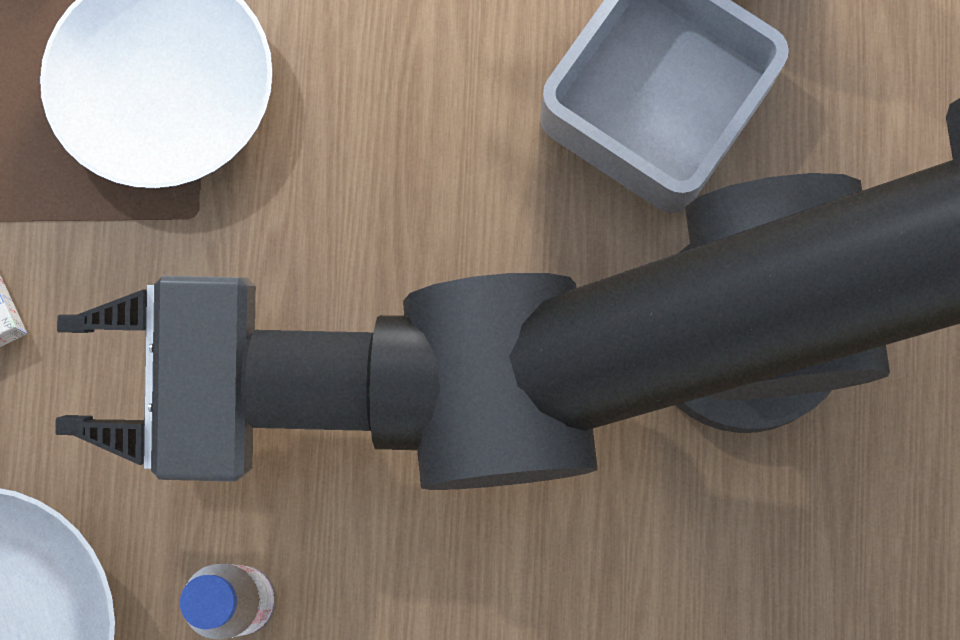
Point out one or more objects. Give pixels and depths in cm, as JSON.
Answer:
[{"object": "bowl", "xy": [155, 86], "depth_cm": 102.8}, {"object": "bin", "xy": [661, 91], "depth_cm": 102.9}]

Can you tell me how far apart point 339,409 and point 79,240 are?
0.897ft

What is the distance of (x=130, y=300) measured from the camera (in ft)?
2.834

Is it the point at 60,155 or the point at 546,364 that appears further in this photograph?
the point at 60,155

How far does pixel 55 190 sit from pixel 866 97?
21.74 inches

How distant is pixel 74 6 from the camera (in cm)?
100.6

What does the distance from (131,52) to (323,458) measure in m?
0.307

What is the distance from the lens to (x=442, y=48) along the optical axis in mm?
1038

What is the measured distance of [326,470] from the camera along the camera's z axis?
98.8 cm

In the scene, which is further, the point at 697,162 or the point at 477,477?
the point at 697,162

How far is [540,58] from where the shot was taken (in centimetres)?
103.6

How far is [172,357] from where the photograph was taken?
2.815 feet

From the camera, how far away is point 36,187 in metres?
1.020

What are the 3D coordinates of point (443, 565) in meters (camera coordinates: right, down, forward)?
(-0.024, 0.158, 0.977)

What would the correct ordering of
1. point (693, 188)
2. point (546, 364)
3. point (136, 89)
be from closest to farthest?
point (546, 364) < point (693, 188) < point (136, 89)

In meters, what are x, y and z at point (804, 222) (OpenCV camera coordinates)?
(0.160, -0.048, 0.749)

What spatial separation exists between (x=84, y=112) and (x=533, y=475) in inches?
16.08

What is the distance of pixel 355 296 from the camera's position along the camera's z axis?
100.8 cm
